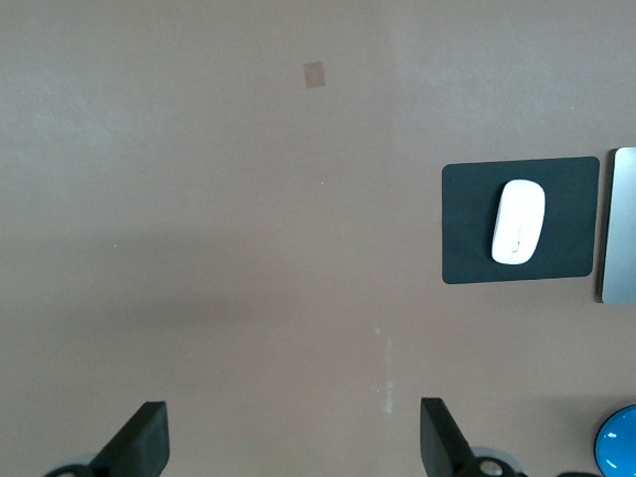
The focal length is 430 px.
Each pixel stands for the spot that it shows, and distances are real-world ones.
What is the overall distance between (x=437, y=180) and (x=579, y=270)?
23.9 centimetres

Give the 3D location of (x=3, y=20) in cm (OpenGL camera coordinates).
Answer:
(-37.8, 26.3, -52.1)

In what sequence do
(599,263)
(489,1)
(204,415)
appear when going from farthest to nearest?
1. (204,415)
2. (599,263)
3. (489,1)

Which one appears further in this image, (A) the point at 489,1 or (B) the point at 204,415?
(B) the point at 204,415

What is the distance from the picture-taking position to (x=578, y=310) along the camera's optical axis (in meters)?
0.592

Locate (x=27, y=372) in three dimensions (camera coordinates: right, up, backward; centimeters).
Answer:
(-42.4, -19.6, -61.8)

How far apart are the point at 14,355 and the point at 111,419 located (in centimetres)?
16.5

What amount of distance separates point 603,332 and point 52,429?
823 mm

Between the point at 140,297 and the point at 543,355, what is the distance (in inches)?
22.82

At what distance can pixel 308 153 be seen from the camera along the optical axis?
0.550 metres

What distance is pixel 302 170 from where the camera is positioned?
1.819ft

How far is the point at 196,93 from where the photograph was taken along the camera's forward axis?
1.759 ft

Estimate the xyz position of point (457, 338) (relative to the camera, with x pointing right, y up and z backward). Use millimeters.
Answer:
(199, -143, -602)

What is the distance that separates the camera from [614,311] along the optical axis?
23.31 inches

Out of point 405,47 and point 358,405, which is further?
point 358,405

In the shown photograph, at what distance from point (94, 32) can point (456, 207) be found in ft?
1.652

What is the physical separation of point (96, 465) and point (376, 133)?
49.1cm

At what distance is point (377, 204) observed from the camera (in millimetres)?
563

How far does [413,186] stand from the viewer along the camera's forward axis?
1.831 feet

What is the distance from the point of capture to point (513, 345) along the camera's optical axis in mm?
604

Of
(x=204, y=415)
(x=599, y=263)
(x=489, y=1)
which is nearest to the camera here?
(x=489, y=1)

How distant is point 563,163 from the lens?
0.550 m
